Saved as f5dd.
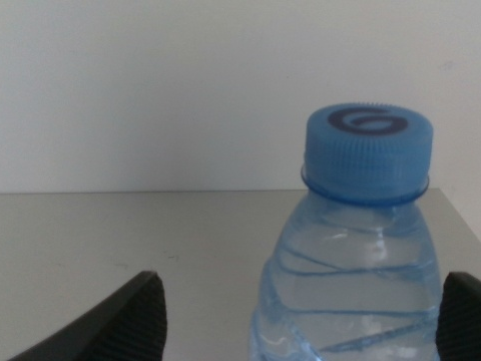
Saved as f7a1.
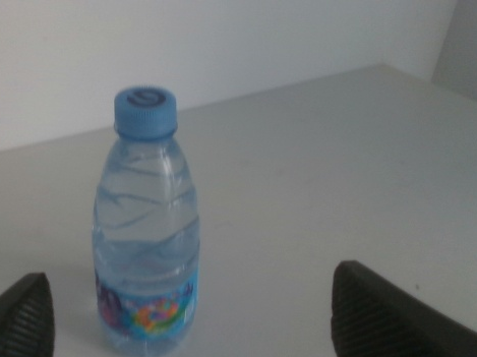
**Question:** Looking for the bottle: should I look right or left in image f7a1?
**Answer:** left

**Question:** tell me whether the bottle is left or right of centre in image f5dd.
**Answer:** right

